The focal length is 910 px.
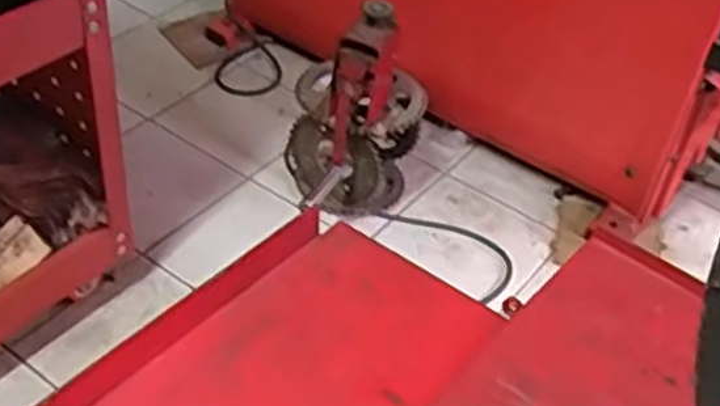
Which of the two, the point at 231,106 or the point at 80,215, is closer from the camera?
the point at 80,215

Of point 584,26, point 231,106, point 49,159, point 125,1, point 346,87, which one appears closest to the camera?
point 49,159

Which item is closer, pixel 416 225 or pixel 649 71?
pixel 649 71

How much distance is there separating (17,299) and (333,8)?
69.5 cm

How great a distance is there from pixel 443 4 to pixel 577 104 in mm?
253

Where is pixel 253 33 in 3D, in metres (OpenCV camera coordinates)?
(-0.177, -0.282, 1.524)

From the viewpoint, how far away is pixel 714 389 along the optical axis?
0.489 meters

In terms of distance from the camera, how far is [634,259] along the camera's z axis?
743mm

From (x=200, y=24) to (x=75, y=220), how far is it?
65.1 centimetres

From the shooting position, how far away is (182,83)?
1442mm

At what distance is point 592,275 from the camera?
721 millimetres

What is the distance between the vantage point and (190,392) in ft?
1.999

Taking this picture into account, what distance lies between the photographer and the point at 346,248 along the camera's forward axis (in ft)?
2.431

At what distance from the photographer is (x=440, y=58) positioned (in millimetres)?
1377

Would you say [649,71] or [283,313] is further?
[649,71]

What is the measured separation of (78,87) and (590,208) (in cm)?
69.4

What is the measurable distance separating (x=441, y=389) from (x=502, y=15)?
792mm

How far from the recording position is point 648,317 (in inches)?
27.29

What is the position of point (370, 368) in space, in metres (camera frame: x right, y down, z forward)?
(0.007, 0.116, 0.638)

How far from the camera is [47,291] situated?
0.996 m

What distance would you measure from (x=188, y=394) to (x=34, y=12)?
1.310 ft

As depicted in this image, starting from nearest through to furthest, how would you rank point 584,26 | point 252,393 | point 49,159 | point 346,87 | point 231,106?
1. point 252,393
2. point 49,159
3. point 346,87
4. point 584,26
5. point 231,106

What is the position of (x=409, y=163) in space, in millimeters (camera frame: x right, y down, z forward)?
(71, -57, 1307)
